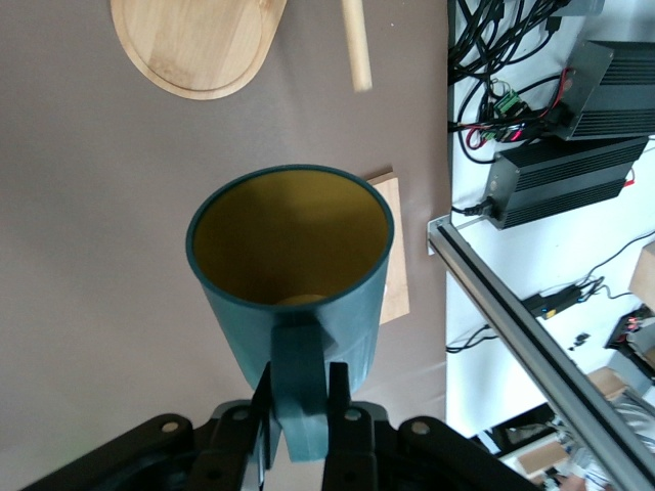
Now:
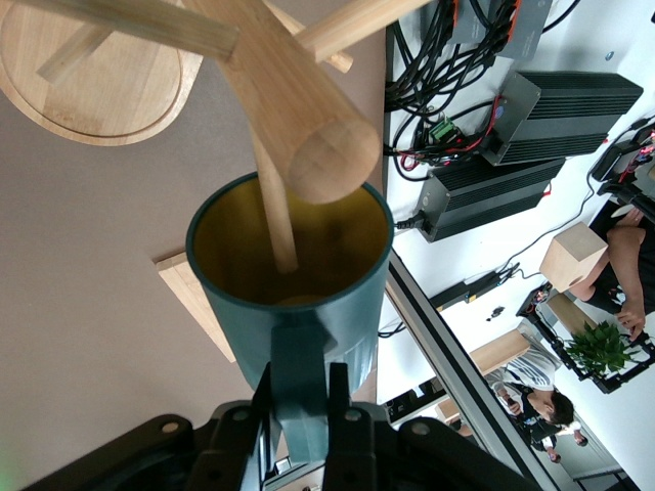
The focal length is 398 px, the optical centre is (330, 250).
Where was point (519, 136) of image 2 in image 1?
[592, 105]
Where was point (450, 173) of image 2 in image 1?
[519, 153]
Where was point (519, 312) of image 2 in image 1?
[608, 343]
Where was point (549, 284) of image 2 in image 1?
[643, 308]
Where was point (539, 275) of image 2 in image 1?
[630, 296]
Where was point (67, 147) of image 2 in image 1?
[164, 103]
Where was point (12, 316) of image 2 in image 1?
[106, 276]
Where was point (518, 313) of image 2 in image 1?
[607, 345]
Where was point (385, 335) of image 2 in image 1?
[454, 350]
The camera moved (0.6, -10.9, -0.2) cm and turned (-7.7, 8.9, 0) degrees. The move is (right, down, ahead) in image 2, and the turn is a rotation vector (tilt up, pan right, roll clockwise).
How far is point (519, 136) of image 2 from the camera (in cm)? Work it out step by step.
In image 1: (592, 105)
Lens distortion: small
With the camera's turn undone = (592, 105) rotated by (7.7, -8.9, 0) degrees = (523, 57)
Disparity in y = 57 − 136 = -79 px
Pixels from centre = 57 − 250 = -193 px
Depth = (focal length × move down − pixels from centre × move ahead) / disparity = (398 × (-10.9) − (-193) × (-0.2)) / (-79) = (-4338.2 − 38.6) / (-79) = -4376.8 / (-79) = 55.4 cm
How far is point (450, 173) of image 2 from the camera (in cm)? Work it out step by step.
In image 1: (519, 153)
Lens distortion: small
With the camera's turn undone = (519, 153) rotated by (7.7, -8.9, 0) degrees = (454, 102)
Disparity in y = 102 − 173 = -71 px
Pixels from centre = 102 − 250 = -148 px
Depth = (focal length × move down − pixels from centre × move ahead) / disparity = (398 × (-10.9) − (-148) × (-0.2)) / (-71) = (-4338.2 − 29.6) / (-71) = -4367.8 / (-71) = 61.5 cm
